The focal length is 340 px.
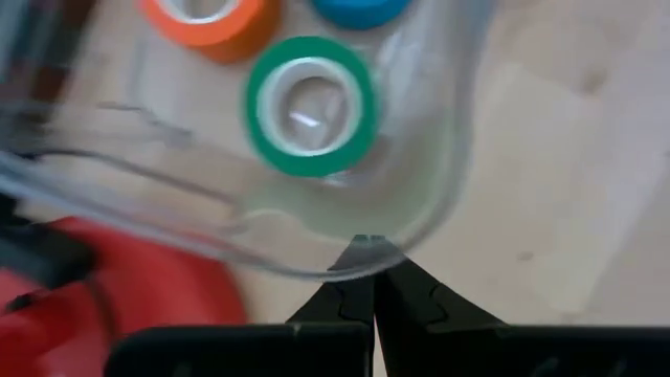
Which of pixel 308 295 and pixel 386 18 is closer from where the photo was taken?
pixel 386 18

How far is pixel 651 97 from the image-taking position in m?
0.157

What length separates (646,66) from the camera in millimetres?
157

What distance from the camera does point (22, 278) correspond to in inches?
5.83

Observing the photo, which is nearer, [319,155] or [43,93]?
[319,155]

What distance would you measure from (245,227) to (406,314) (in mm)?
136

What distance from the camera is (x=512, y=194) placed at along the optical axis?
6.64 inches

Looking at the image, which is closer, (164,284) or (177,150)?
(164,284)

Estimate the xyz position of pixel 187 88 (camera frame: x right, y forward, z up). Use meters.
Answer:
(-0.081, 0.183, 0.056)

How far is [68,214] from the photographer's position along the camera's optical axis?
19.5cm

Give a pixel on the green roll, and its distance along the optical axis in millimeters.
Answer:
[310, 107], 169 millimeters

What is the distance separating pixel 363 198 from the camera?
17.8cm

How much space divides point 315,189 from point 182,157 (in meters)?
0.076

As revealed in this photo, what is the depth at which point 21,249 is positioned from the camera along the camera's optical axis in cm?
14.4

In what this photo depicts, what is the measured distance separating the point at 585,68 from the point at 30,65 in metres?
0.282

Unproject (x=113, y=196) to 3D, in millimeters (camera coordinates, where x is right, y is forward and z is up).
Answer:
(-129, 194, -2)

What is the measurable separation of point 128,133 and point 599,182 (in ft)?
0.815

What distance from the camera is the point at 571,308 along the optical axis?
17.0 cm
